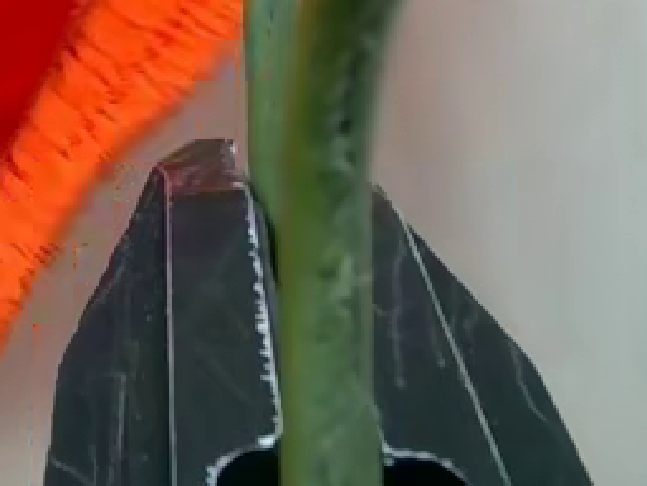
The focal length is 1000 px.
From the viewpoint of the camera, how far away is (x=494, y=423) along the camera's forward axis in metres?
0.065

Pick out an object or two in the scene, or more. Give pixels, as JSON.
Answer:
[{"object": "green wire", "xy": [329, 277]}]

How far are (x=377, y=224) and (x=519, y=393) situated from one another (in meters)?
0.015

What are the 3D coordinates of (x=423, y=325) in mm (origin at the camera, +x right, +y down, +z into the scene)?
(6, 5, 69)

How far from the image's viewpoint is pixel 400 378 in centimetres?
6.6

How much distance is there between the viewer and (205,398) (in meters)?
0.062

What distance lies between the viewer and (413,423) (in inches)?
2.50

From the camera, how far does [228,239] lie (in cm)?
7.0

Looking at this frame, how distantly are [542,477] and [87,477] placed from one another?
0.089 feet

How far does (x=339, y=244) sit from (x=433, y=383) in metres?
0.011

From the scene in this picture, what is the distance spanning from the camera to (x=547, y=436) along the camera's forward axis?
0.217 ft

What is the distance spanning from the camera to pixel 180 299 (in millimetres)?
67

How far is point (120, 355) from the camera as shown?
0.065 metres

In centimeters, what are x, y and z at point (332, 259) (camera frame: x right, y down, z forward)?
(0.0, 0.1, 6.9)
